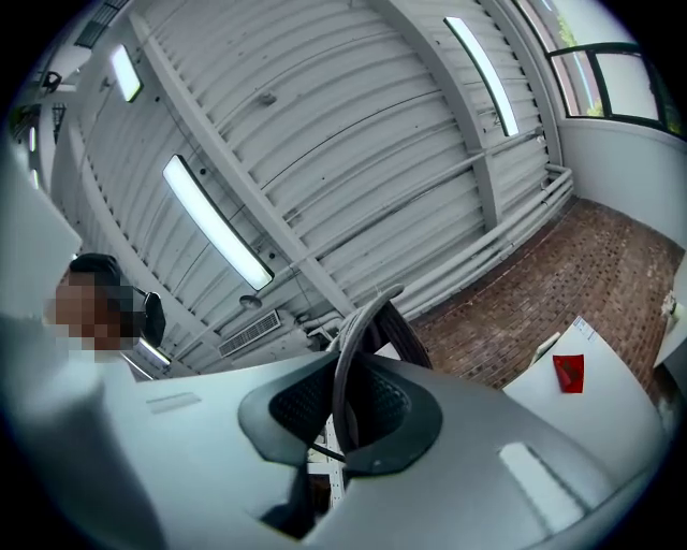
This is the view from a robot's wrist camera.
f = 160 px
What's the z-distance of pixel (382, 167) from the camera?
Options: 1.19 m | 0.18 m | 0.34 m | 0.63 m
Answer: 1.19 m
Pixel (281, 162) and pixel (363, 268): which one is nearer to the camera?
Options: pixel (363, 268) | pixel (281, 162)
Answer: pixel (281, 162)
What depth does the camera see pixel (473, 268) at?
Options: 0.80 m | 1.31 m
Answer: 1.31 m
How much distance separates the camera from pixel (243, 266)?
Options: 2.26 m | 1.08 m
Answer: 1.08 m
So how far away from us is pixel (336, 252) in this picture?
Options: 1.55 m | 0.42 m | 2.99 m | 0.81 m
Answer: 1.55 m
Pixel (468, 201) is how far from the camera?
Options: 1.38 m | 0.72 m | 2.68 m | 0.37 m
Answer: 1.38 m
